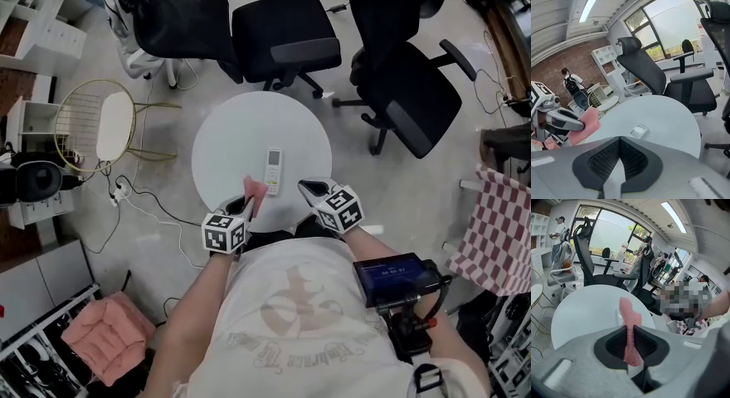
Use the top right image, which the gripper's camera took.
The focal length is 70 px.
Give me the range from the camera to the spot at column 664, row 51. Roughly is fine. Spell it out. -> Eight feet
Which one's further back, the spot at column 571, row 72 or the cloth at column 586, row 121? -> The spot at column 571, row 72
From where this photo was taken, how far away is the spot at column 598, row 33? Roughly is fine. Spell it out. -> Eight feet
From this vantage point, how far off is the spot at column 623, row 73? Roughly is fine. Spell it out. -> Ten feet
